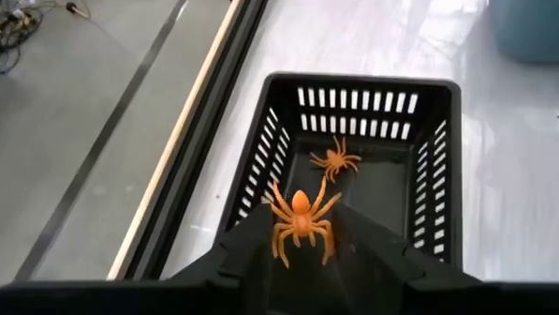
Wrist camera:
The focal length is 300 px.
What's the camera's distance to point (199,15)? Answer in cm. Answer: Estimated at 173.1 cm.
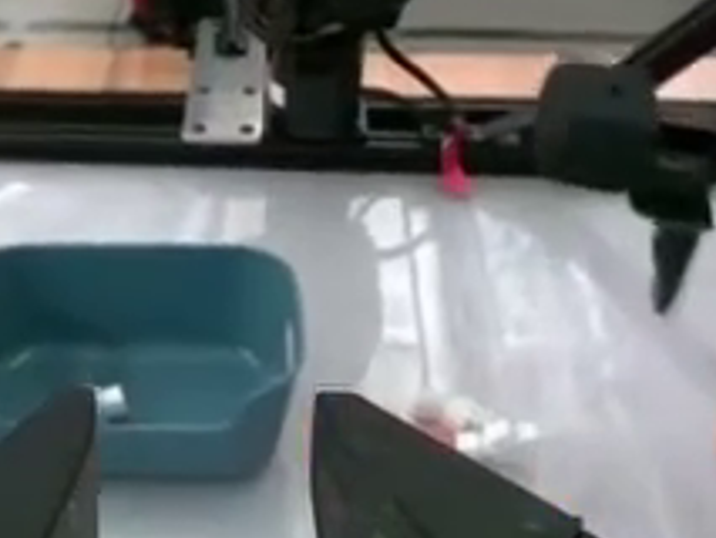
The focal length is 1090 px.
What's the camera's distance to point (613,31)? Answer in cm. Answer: Estimated at 280.4 cm.
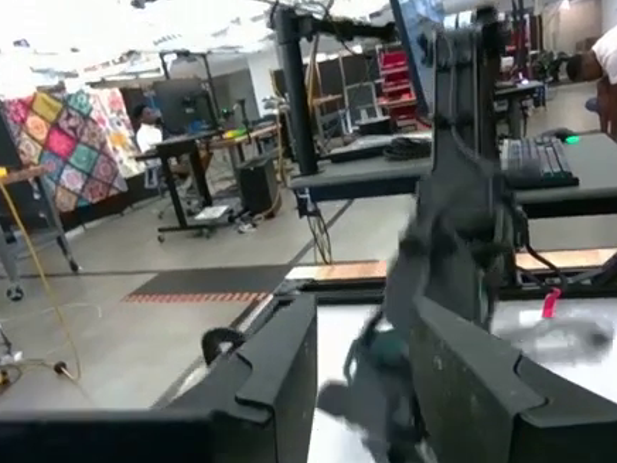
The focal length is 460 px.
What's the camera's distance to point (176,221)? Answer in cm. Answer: Estimated at 503.4 cm.
